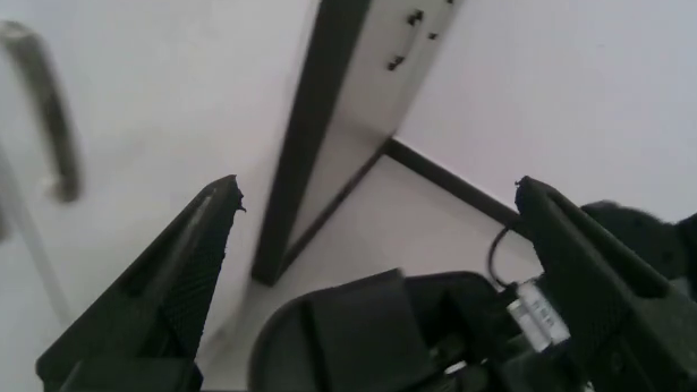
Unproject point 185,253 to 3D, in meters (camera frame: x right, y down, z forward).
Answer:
(-0.041, 0.014, 0.091)

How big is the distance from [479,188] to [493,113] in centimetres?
26.5

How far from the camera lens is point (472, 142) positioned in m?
1.168

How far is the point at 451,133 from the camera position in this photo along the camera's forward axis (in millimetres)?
1180

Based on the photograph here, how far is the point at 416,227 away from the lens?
1118 mm

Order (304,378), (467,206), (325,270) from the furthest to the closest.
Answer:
(467,206) > (325,270) > (304,378)

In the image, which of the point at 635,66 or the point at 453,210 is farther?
the point at 453,210

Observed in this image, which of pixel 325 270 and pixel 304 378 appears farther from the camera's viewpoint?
pixel 325 270

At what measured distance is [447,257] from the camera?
109.4 centimetres

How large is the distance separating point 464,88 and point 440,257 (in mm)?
504

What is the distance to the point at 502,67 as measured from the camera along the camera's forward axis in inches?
40.41

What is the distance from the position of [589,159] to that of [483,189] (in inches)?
12.51

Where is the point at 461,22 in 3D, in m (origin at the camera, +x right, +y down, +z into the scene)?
(0.307, -0.473, 1.004)

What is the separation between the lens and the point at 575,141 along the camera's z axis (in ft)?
3.458

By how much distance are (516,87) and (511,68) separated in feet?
0.183

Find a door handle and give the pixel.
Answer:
[51,122]

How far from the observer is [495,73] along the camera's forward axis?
1.039m

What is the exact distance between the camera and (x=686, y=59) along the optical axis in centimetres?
84.7
